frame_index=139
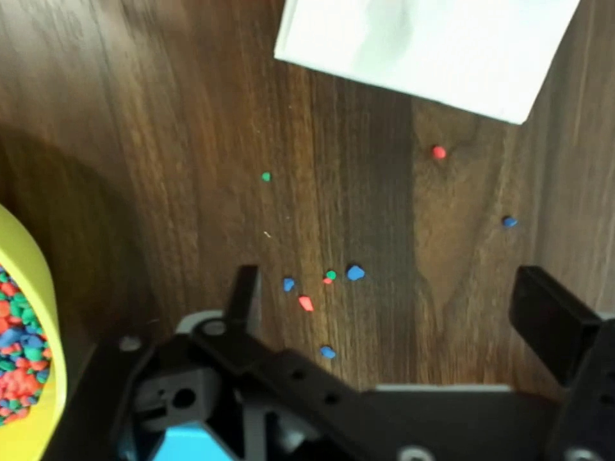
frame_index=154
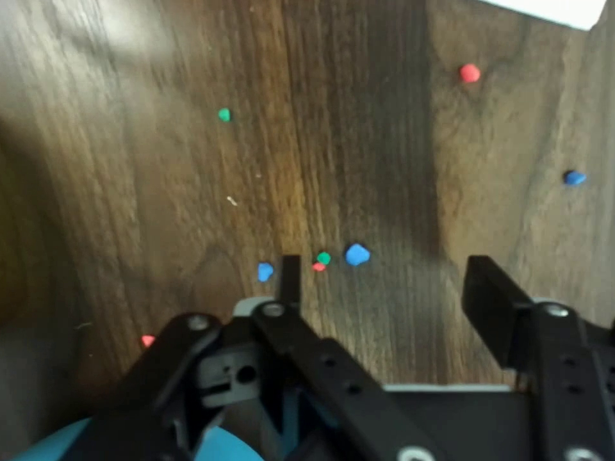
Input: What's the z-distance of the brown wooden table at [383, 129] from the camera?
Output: I'd say 0.166 metres.
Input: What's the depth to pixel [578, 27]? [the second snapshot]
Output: Roughly 0.158 metres.
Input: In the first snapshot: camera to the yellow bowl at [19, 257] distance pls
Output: It's roughly 0.174 metres from the lens.
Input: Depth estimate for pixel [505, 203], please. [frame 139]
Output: Approximately 0.245 metres.
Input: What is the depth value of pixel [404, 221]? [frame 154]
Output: Its depth is about 0.179 metres.
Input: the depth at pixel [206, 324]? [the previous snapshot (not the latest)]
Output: The camera is 0.114 metres from pixel [206, 324].
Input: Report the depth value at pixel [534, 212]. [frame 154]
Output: Depth: 0.181 metres.
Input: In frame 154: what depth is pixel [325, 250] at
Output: About 0.181 metres from the camera.
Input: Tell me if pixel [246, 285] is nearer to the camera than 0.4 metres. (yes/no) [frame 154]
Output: Yes
